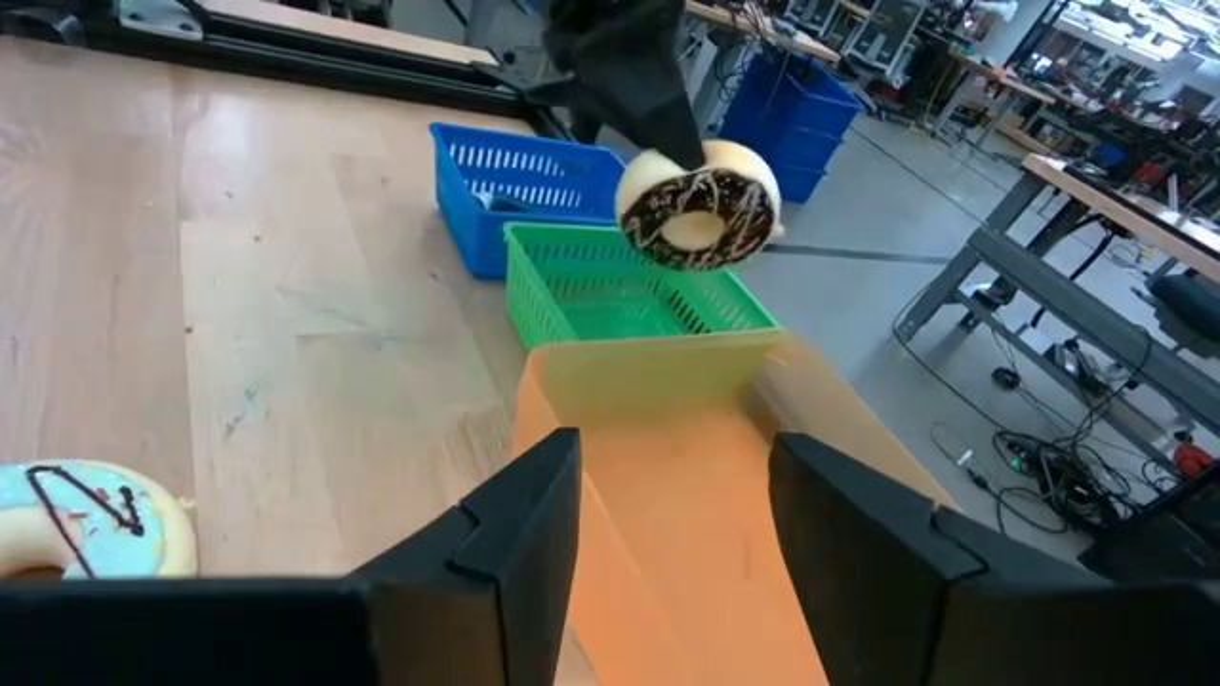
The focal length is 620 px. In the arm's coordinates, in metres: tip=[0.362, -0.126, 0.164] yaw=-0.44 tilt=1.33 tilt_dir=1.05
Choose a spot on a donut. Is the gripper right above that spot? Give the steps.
Donut: at (696, 216)
Where the gripper would land: below the picture
Gap right in the picture ≈ 0.044 m
Gap up in the picture ≈ 0.212 m
Picture right, in the arm's axes = (cos(yaw), sin(yaw)) = (cos(-0.44), sin(-0.44)) = (0.905, -0.426)
Picture up, in the arm's axes = (-sin(yaw), cos(yaw)) = (0.426, 0.905)
Move = gap right × picture right + gap up × picture up = 0.044 × (0.905, -0.426) + 0.212 × (0.426, 0.905) = (0.130, 0.173) m
Target = tip + move = (0.362, -0.126) + (0.130, 0.173) = (0.492, 0.047) m
Length of the move = √(0.130² + 0.173²) = 0.216 m
Lined up (within 0.02 m)? 0.216 ≥ 0.02, so no
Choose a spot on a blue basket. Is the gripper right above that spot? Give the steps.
Blue basket: at (548, 180)
Where the gripper would land: below the picture
Gap right in the picture ≈ -0.029 m
Gap up in the picture ≈ 0.395 m
Picture right, in the arm's axes = (cos(yaw), sin(yaw)) = (cos(-0.44), sin(-0.44)) = (0.905, -0.426)
Picture up, in the arm's axes = (-sin(yaw), cos(yaw)) = (0.426, 0.905)
Move = gap right × picture right + gap up × picture up = -0.029 × (0.905, -0.426) + 0.395 × (0.426, 0.905) = (0.142, 0.370) m
Target = tip + move = (0.362, -0.126) + (0.142, 0.370) = (0.504, 0.244) m
Length of the move = √(0.142² + 0.370²) = 0.396 m
Lined up (within 0.02 m)? 0.396 ≥ 0.02, so no
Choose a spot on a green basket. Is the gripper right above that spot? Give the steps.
Green basket: at (591, 294)
Where the gripper would land: below the picture
Gap right in the picture ≈ 0.020 m
Gap up in the picture ≈ 0.289 m
Picture right, in the arm's axes = (cos(yaw), sin(yaw)) = (cos(-0.44), sin(-0.44)) = (0.905, -0.426)
Picture up, in the arm's axes = (-sin(yaw), cos(yaw)) = (0.426, 0.905)
Move = gap right × picture right + gap up × picture up = 0.020 × (0.905, -0.426) + 0.289 × (0.426, 0.905) = (0.141, 0.253) m
Target = tip + move = (0.362, -0.126) + (0.141, 0.253) = (0.503, 0.127) m
Length of the move = √(0.141² + 0.253²) = 0.290 m
Lined up (within 0.02 m)? 0.290 ≥ 0.02, so no
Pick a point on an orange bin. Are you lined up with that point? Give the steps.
Orange bin: at (679, 403)
Where the gripper would land: below the picture
Gap right in the picture ≈ 0.079 m
Gap up in the picture ≈ 0.202 m
Picture right, in the arm's axes = (cos(yaw), sin(yaw)) = (cos(-0.44), sin(-0.44)) = (0.905, -0.426)
Picture up, in the arm's axes = (-sin(yaw), cos(yaw)) = (0.426, 0.905)
Move = gap right × picture right + gap up × picture up = 0.079 × (0.905, -0.426) + 0.202 × (0.426, 0.905) = (0.158, 0.149) m
Target = tip + move = (0.362, -0.126) + (0.158, 0.149) = (0.520, 0.023) m
Length of the move = √(0.158² + 0.149²) = 0.217 m
Lined up (within 0.02 m)? 0.217 ≥ 0.02, so no
